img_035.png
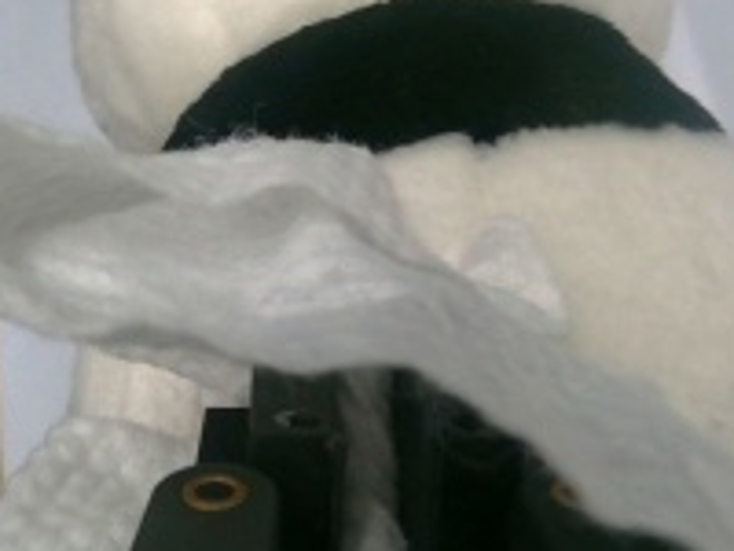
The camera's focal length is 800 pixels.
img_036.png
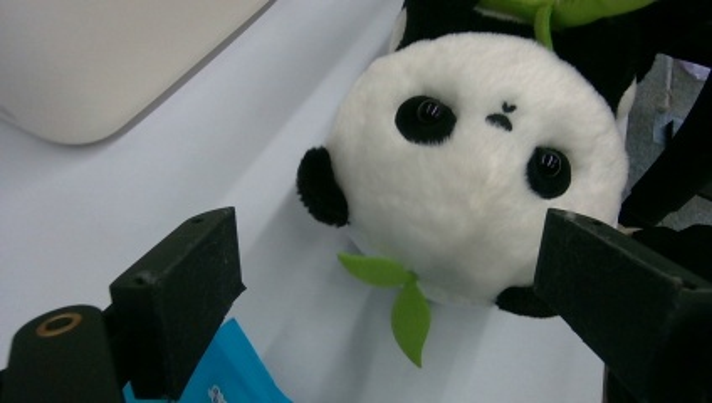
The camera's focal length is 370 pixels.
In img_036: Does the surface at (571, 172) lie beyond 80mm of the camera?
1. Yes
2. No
1
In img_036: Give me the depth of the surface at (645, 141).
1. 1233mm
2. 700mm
1
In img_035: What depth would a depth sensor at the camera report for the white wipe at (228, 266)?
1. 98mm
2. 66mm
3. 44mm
1
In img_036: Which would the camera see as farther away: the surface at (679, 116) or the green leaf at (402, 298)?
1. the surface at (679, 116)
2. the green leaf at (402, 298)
1
